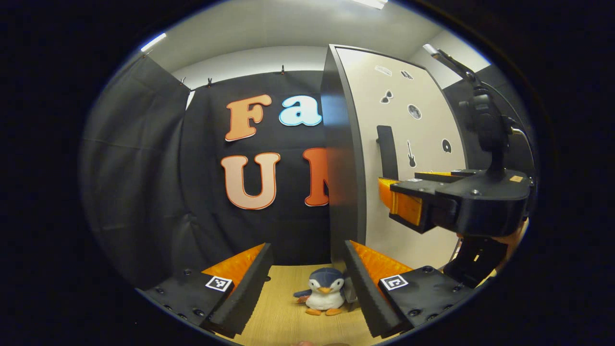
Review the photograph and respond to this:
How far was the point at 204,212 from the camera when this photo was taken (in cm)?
69.1

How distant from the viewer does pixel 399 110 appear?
271 mm

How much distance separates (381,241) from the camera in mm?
255

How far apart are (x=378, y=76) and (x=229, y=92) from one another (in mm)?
890

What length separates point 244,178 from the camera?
72.3cm

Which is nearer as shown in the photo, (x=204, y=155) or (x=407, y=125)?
(x=407, y=125)

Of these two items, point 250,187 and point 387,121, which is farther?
point 250,187

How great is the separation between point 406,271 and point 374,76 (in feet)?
1.388

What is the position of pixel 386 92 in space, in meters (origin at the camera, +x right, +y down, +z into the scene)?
(0.186, -0.218, 0.274)

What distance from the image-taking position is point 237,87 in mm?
770

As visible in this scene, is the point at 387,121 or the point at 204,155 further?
the point at 204,155

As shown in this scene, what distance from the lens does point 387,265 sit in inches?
3.38

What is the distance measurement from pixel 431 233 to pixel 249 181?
759 millimetres

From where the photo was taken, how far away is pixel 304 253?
702mm

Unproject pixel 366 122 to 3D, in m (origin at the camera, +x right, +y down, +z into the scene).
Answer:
(0.117, -0.117, 0.268)

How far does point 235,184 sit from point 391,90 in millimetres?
769

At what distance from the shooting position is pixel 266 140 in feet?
2.439

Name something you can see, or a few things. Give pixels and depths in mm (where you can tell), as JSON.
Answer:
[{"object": "handle", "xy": [387, 151], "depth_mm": 230}, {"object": "penguin plush toy", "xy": [324, 298]}]
